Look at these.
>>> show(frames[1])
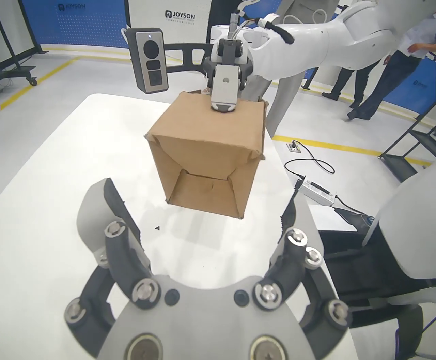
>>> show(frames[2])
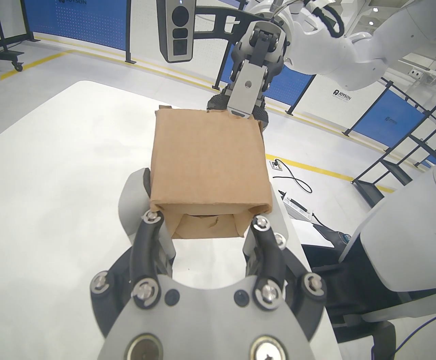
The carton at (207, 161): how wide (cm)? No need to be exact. ~7 centimetres.
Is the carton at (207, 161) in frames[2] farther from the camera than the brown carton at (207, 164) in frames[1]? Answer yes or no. No.
